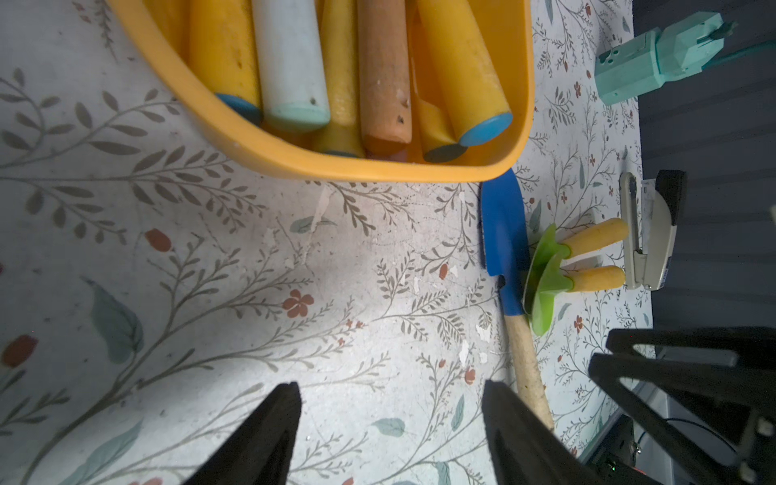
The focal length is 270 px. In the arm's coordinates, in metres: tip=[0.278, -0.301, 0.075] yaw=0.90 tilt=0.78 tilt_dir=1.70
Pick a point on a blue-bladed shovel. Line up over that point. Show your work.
Blue-bladed shovel: at (507, 260)
Going straight down, the gripper lands at: (324, 351)
Gap right in the image ≈ 0.148 m
Gap up in the image ≈ 0.043 m
Image right, in the arm's axes = (cos(yaw), sin(yaw)) = (cos(0.90), sin(0.90)) = (0.622, 0.783)
Image up, in the arm's axes = (-sin(yaw), cos(yaw)) = (-0.783, 0.622)
Move = gap right * image right + gap up * image up = 0.148 * (0.622, 0.783) + 0.043 * (-0.783, 0.622) = (0.058, 0.143) m
Goal = tip + move = (0.278, -0.301) + (0.058, 0.143) = (0.336, -0.158) m
Length of the move = sqrt(0.058^2 + 0.143^2) = 0.154 m
Already lined up (within 0.02 m)? 0.154 >= 0.02, so no
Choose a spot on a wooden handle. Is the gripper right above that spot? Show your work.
Wooden handle: at (518, 329)
Going straight down, the gripper lands at: (324, 351)
Gap right in the image ≈ 0.149 m
Gap up in the image ≈ -0.007 m (measured in the arm's xy plane; from this camera angle, the point appears above the landing spot)
Image right, in the arm's axes = (cos(yaw), sin(yaw)) = (cos(0.90), sin(0.90)) = (0.622, 0.783)
Image up, in the arm's axes = (-sin(yaw), cos(yaw)) = (-0.783, 0.622)
Move = gap right * image right + gap up * image up = 0.149 * (0.622, 0.783) + (-0.007) * (-0.783, 0.622) = (0.098, 0.112) m
Goal = tip + move = (0.278, -0.301) + (0.098, 0.112) = (0.376, -0.189) m
Length of the move = sqrt(0.098^2 + 0.112^2) = 0.149 m
Lined up (within 0.02 m)? 0.149 >= 0.02, so no
